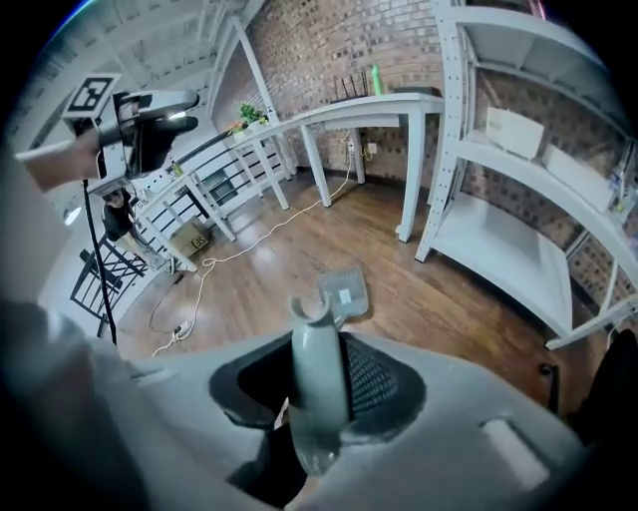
What's the length of the vector from the point at (433, 229) to the point at (445, 350) in mm?
Answer: 527 millimeters or so.
Could you estimate how far the point at (283, 162) is from the camera in mm?
Answer: That's 1990 millimeters.
Next: the point at (444, 337) or the point at (250, 220), which is closer to the camera?
Answer: Pretty sure it's the point at (444, 337).
Need the closer of the point at (433, 229) and the point at (420, 156) to the camera.
Answer: The point at (420, 156) is nearer the lens.
Order the point at (272, 303) and the point at (445, 350) by distance to the camera: which is closest?
Answer: The point at (445, 350).
Quick check: how far is the point at (250, 220) from the point at (272, 303) in mm?
Answer: Close to 1139 millimeters.
